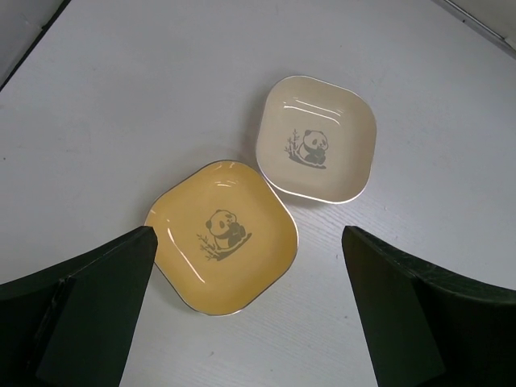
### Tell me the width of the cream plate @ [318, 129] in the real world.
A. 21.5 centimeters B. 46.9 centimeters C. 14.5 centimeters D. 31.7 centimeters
C

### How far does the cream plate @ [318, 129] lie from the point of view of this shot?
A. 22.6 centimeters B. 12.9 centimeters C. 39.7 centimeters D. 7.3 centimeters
C

